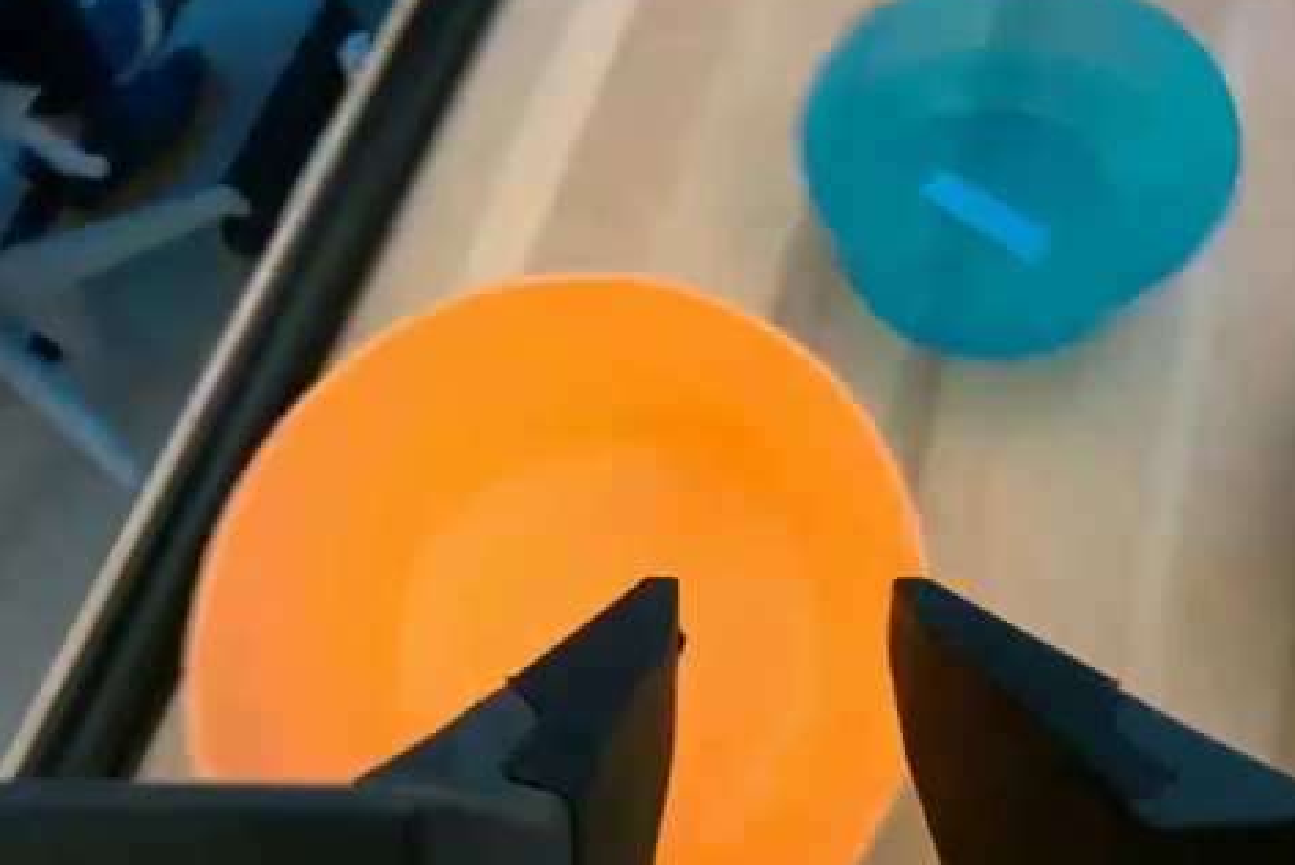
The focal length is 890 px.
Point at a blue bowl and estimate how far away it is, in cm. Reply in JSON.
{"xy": [1024, 130], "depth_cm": 29.1}
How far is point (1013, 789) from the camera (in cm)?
6.7
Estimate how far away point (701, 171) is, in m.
0.315
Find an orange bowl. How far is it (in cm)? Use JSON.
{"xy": [585, 435], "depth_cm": 26.7}
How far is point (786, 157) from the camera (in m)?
0.311
